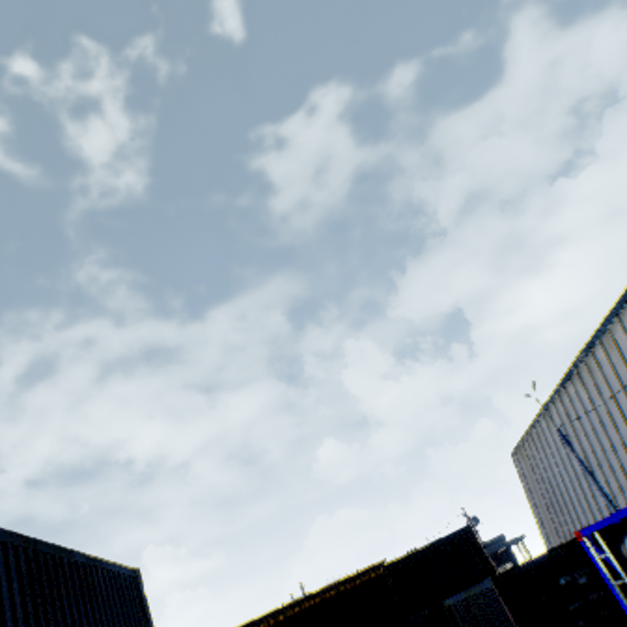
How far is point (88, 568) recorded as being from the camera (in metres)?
10.6

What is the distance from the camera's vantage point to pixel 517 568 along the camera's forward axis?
16.1 meters

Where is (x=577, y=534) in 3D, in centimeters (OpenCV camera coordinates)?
(376, 319, 920)

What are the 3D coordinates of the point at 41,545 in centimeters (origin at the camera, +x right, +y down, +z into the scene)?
(-430, 363, 914)

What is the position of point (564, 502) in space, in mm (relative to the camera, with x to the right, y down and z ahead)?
(18268, 13935, 46849)

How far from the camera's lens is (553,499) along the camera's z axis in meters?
49.2

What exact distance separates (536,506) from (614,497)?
1621cm

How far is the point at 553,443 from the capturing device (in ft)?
152

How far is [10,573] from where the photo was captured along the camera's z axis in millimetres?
7956

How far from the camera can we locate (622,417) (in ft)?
115

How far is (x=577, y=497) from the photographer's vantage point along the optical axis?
145 feet

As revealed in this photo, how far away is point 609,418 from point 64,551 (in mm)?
34307

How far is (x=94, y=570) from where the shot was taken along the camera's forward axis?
10.8m

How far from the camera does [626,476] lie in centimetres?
3630
